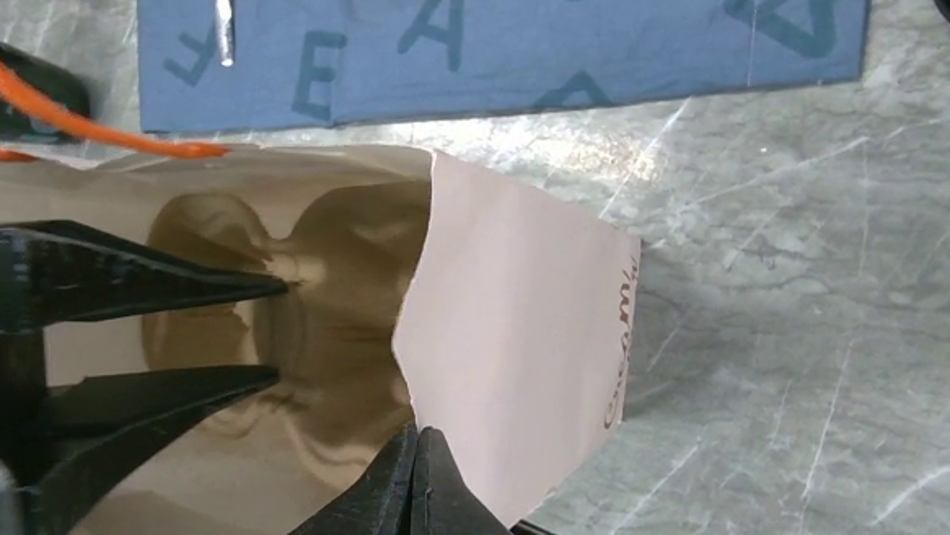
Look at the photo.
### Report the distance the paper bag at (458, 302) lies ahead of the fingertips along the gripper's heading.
The paper bag at (458, 302): 2.9 cm.

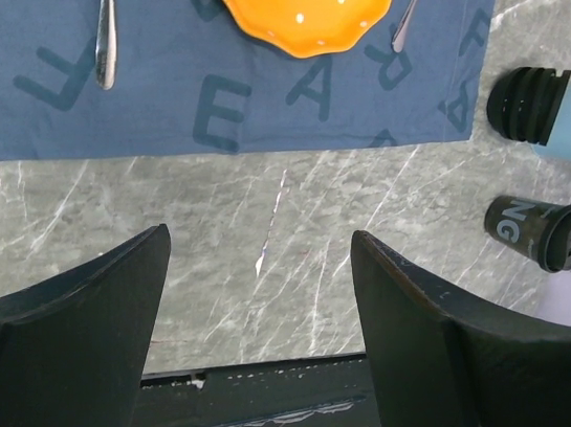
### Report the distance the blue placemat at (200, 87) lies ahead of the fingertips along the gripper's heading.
The blue placemat at (200, 87): 18.5 cm.

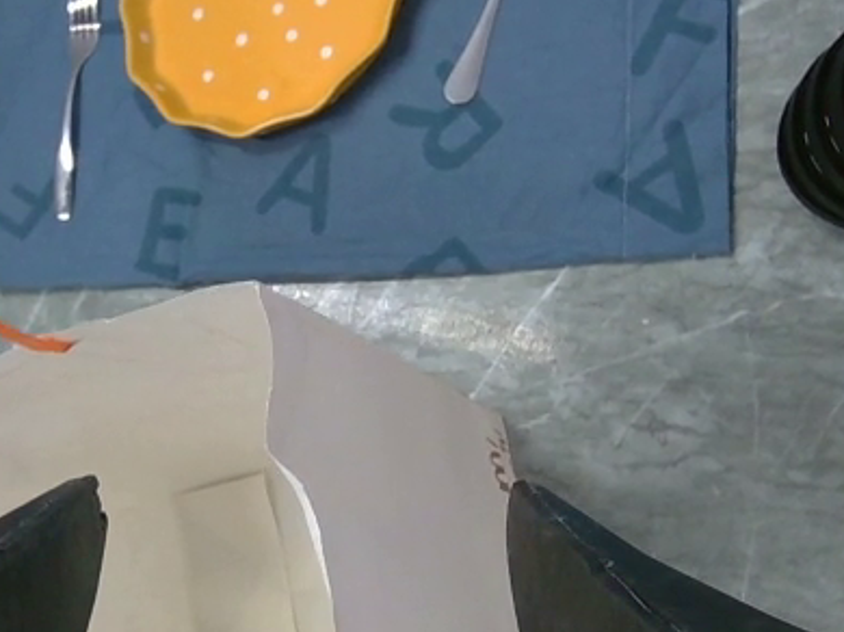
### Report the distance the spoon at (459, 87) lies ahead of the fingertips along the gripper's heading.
The spoon at (459, 87): 35.6 cm.

